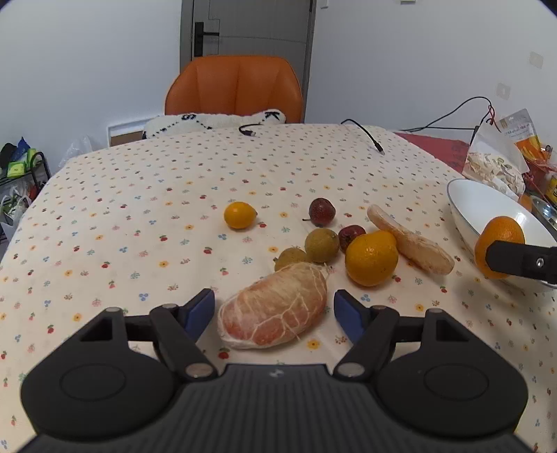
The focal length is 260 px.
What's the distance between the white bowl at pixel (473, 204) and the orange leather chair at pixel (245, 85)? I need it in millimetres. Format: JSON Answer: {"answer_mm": 805}
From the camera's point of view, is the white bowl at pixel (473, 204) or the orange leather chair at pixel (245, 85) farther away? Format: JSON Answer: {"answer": "orange leather chair"}
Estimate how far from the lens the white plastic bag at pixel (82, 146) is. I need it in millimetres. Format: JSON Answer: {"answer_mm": 1077}
